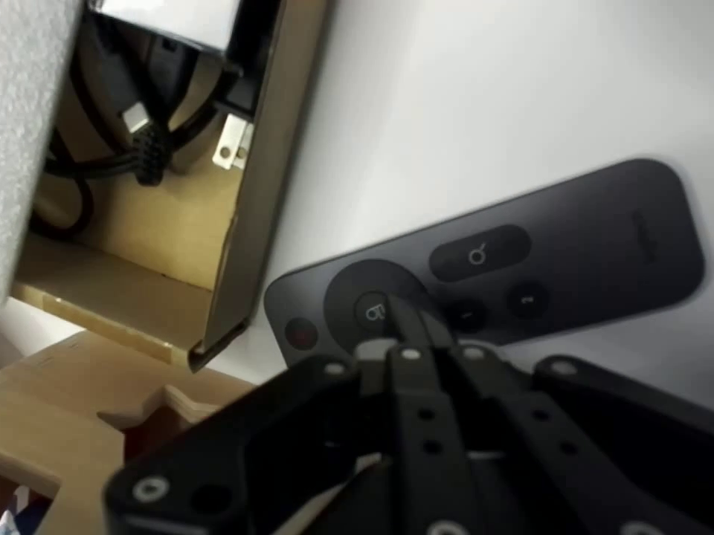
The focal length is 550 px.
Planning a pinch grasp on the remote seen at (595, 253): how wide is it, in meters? 0.047 m
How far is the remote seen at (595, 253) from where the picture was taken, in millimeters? 172 mm
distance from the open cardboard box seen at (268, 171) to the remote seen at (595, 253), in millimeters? 108 mm
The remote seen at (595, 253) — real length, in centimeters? 14.4 cm
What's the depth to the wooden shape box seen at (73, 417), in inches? 7.2 in
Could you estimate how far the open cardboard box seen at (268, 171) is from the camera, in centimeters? 18.0 cm
